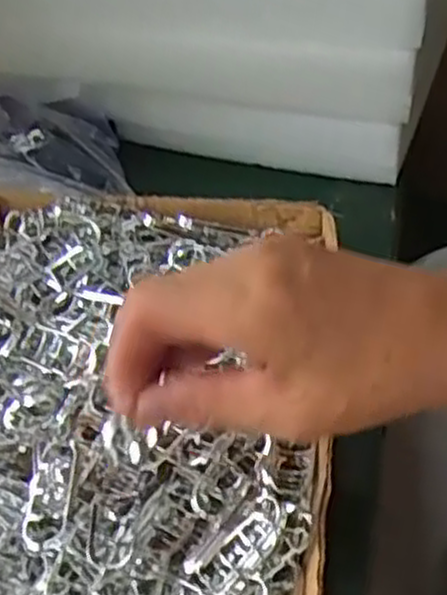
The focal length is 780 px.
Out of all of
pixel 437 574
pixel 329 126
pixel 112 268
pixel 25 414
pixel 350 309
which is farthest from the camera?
pixel 437 574

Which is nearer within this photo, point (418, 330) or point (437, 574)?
point (418, 330)

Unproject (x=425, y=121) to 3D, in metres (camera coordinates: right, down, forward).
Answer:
(0.397, -0.343, 1.542)

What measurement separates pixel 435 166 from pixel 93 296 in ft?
4.366

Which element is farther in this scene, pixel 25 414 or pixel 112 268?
pixel 112 268

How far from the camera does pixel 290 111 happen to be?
1.755 ft

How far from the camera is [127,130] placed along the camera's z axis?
596 millimetres

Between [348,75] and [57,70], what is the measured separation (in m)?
0.205

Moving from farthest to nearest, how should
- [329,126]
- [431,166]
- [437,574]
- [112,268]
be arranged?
[431,166]
[437,574]
[329,126]
[112,268]

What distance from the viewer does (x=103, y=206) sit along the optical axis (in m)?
0.496

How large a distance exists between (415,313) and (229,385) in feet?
0.240

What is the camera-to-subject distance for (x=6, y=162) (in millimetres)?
535

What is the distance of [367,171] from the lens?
54.8 centimetres

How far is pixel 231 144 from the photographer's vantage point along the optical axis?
57.4 cm

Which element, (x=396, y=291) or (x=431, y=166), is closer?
(x=396, y=291)

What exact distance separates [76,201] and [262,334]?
0.261m

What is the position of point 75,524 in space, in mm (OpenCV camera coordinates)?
(-66, 102, 350)

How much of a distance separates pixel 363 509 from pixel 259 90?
0.288 m

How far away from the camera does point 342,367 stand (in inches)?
10.70

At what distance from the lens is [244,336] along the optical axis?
10.71 inches

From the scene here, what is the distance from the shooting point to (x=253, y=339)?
0.891 ft

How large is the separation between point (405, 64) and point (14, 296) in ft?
0.894

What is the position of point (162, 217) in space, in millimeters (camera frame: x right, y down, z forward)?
(-36, -47, 485)
